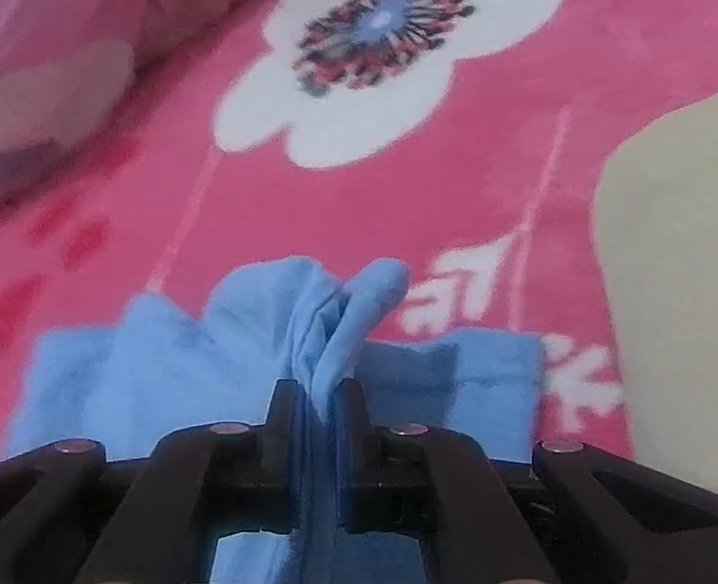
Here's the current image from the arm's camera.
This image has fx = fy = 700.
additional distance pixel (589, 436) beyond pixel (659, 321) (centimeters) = 4.6
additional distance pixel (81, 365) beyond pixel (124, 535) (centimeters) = 19.6
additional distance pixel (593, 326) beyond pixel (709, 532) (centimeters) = 14.1
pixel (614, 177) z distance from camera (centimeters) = 18.4
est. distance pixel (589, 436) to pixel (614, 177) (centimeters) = 7.1
